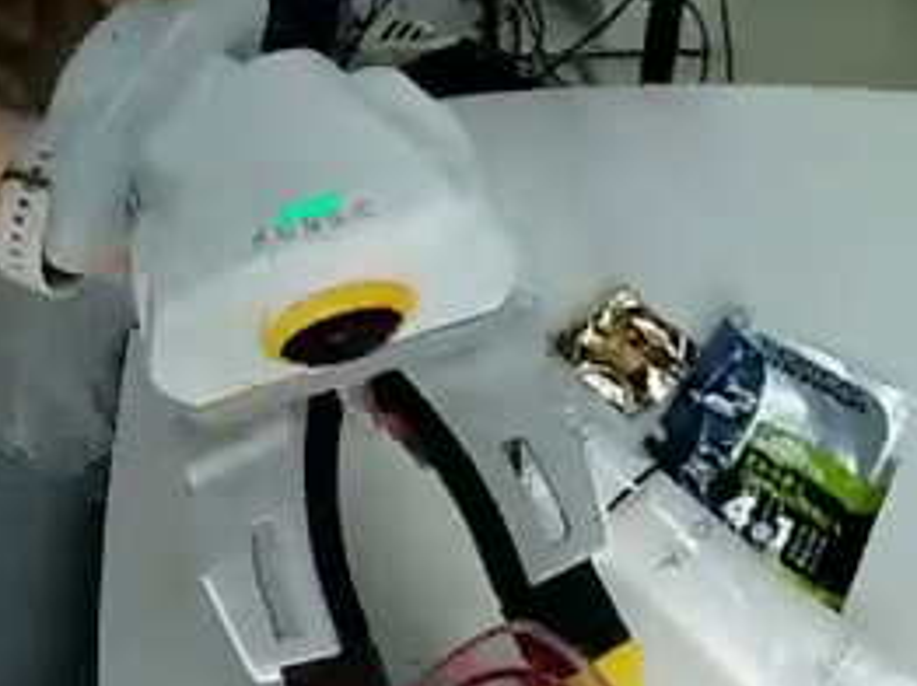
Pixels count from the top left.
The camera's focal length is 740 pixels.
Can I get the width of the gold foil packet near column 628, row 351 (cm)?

5.9 cm

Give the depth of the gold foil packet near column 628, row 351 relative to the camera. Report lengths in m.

0.370 m

